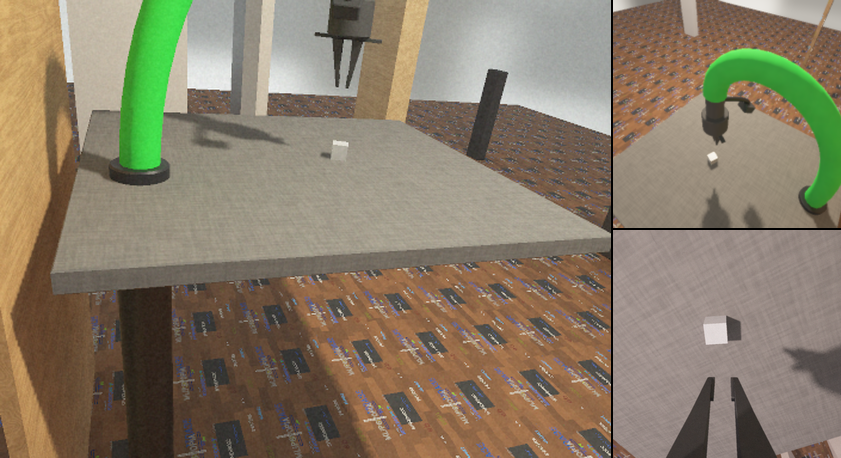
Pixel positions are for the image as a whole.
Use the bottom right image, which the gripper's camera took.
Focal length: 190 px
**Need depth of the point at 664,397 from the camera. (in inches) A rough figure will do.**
Roughly 13 in.

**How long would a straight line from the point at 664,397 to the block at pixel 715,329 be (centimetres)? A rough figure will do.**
~18 cm

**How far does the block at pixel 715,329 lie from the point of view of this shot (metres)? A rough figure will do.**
Roughly 0.25 m.

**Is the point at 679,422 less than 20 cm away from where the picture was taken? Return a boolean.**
False

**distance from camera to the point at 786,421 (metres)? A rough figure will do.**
0.37 m, roughly.

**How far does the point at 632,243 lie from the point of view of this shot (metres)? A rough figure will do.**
Somewhere near 0.23 m.

